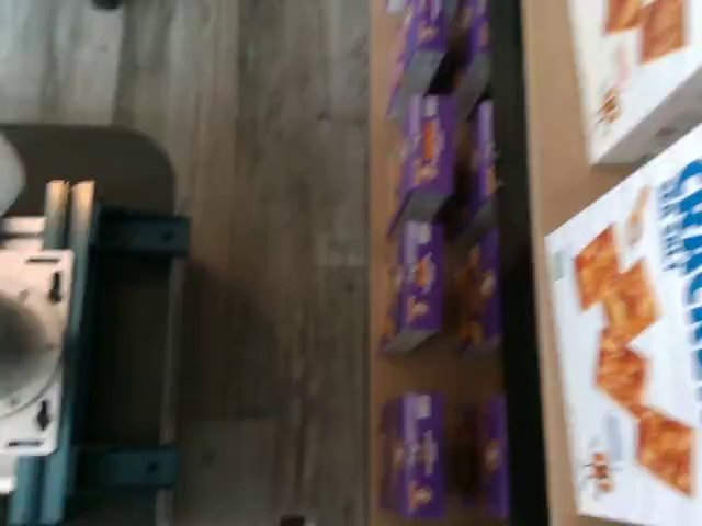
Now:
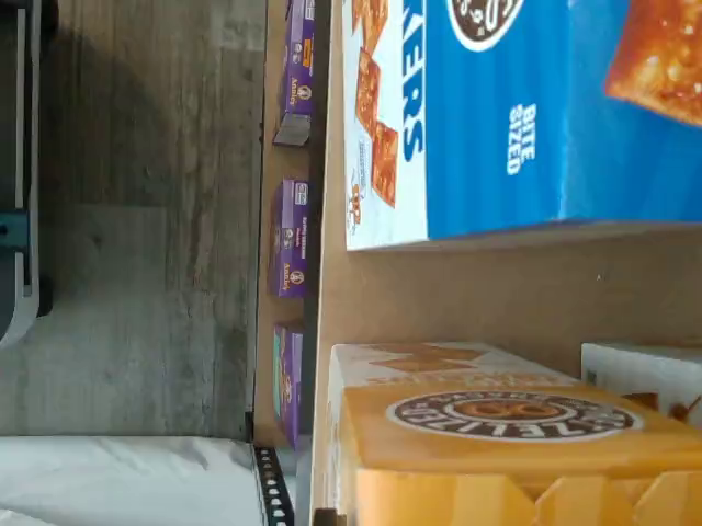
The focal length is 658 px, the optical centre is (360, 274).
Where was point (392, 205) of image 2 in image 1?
[686, 495]
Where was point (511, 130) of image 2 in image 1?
out of view
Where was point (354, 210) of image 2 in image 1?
[598, 478]
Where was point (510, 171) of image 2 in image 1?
out of view
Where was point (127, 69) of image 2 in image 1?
[240, 291]
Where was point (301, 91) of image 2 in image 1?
[417, 309]
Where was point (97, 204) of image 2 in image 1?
[209, 420]
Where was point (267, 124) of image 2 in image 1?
[373, 335]
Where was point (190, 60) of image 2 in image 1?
[296, 279]
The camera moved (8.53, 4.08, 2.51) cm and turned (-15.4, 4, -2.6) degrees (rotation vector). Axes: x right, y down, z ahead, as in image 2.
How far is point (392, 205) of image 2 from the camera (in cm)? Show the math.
Same point in image 1: (686, 495)
Lens distortion: small
Without the rotation = (686, 495) rotated by (15.4, -4, 2.6) degrees = (610, 319)
Parallax in x = 610 - 392 = 218 px
Pixels from centre = 610 - 360 = 250 px
Depth = (focal length * move right - pixels from centre * move ahead) / parallax = (658 * 8.53 - 250 * 2.51) / 218 = (5612.74 - 627.5) / 218 = 4985.24 / 218 = 22.9 cm
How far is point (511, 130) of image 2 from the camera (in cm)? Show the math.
Same point in image 1: out of view, so can't triangulate
Depth ~ 13.5 cm
